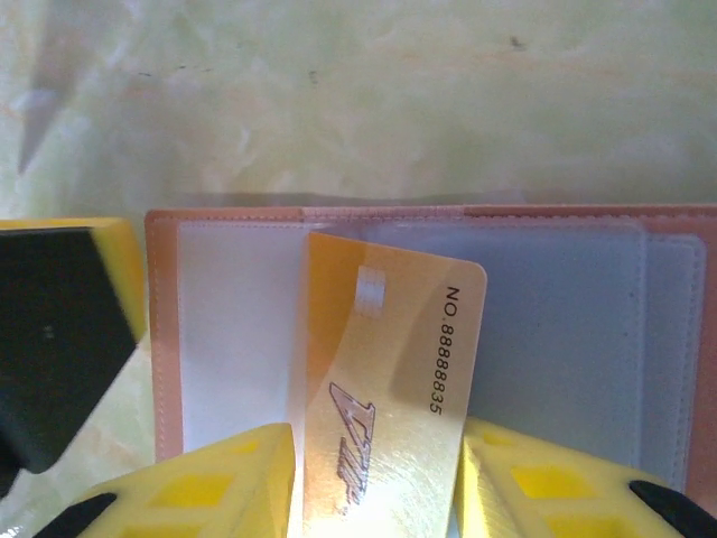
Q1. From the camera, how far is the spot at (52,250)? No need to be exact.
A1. 10 cm

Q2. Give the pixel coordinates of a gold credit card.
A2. (385,381)

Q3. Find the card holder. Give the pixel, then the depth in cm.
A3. (166,336), 15 cm

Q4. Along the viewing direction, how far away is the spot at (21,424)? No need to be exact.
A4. 9 cm

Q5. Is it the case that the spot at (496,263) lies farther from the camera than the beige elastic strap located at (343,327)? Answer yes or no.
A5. No beige elastic strap visible

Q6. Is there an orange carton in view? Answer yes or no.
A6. No

